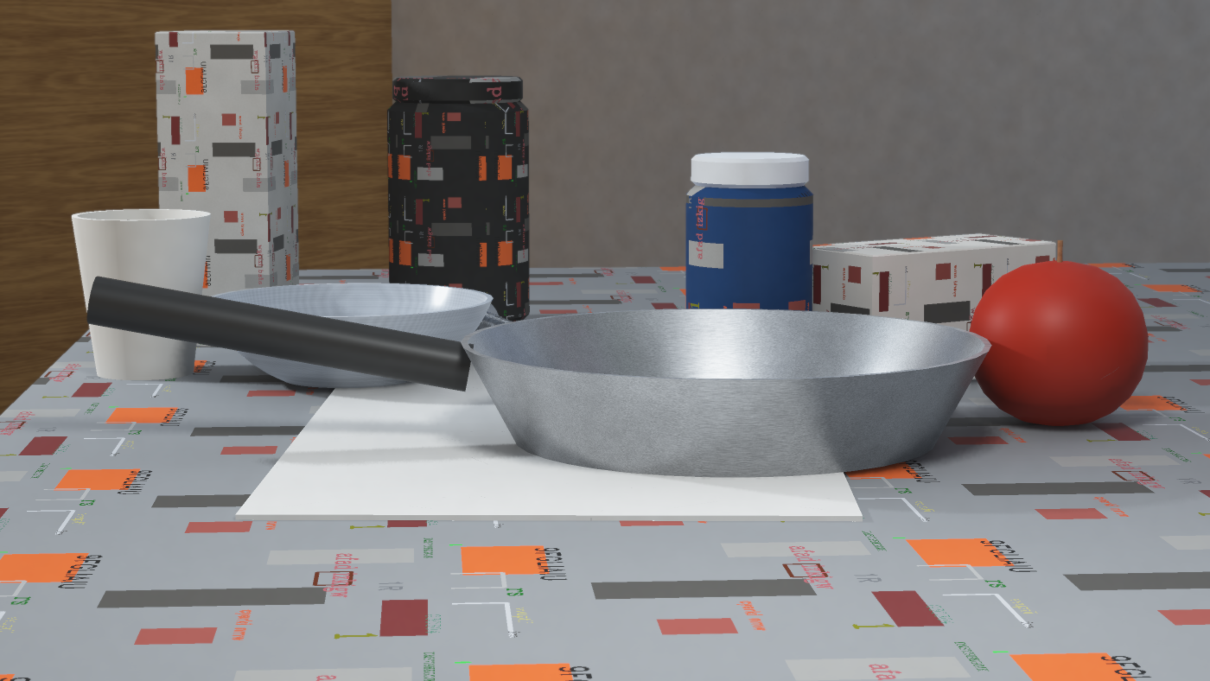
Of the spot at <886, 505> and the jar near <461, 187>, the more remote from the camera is the jar near <461, 187>.
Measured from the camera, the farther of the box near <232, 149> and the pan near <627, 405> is the box.
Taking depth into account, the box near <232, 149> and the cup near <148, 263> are 0.15 metres apart.
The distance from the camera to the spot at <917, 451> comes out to 1.08 metres.
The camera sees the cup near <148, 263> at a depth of 1.31 metres.
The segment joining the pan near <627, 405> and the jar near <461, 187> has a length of 0.49 metres.
